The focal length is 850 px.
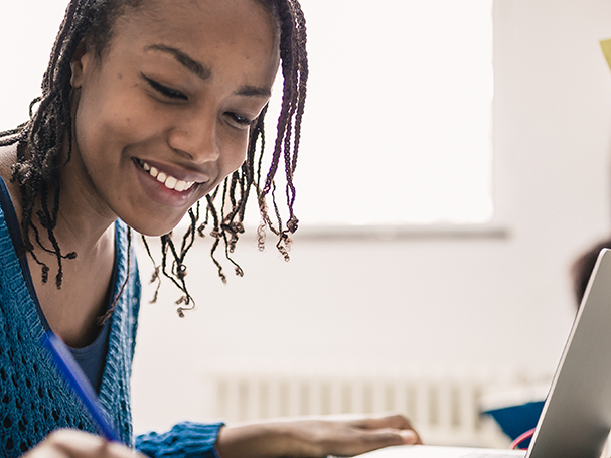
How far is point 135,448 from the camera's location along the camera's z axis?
97cm

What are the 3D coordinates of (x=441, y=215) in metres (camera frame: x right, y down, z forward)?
(0.43, -0.04, 2.77)

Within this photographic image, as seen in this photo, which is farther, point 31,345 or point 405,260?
point 405,260

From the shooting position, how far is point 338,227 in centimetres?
277

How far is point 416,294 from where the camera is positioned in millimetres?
2729

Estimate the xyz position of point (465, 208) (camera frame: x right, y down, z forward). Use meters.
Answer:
(0.50, -0.06, 2.76)

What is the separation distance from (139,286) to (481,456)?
51 centimetres

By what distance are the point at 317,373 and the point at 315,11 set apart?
117 centimetres

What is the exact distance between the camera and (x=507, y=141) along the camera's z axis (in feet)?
8.91

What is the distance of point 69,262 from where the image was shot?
36.0 inches

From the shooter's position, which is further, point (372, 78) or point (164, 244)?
point (372, 78)

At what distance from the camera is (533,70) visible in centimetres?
270

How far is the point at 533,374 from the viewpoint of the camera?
2.63 meters

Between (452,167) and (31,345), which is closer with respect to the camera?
(31,345)

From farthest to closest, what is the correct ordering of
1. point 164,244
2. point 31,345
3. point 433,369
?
point 433,369 → point 164,244 → point 31,345

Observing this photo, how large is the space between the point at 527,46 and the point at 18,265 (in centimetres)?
222

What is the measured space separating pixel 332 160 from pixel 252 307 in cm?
55

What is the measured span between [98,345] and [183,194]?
203 mm

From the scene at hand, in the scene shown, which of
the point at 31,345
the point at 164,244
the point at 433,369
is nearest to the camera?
the point at 31,345

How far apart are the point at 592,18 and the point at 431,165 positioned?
2.10 feet

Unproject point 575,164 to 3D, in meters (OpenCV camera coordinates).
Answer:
(0.81, -0.19, 2.67)

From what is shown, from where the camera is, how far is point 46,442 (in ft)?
1.46

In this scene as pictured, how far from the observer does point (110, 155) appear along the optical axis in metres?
0.82
